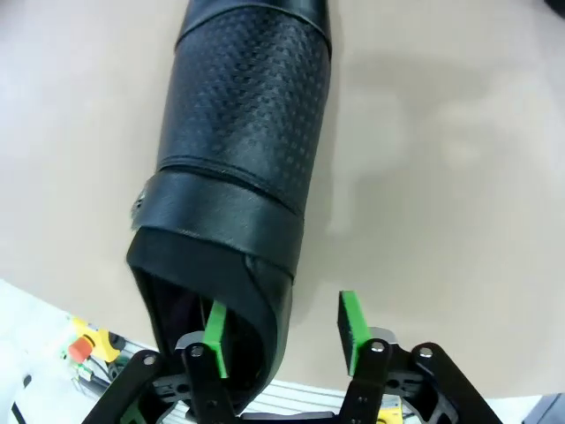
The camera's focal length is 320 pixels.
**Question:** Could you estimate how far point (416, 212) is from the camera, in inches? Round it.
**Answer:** 7 in.

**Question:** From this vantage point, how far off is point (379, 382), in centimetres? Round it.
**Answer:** The camera is 8 cm from point (379, 382).

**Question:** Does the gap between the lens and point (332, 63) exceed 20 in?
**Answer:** no

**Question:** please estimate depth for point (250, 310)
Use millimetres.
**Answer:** Its depth is about 112 mm.

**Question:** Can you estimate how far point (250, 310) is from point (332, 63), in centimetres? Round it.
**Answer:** Best guess: 13 cm.

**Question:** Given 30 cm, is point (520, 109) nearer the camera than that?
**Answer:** yes

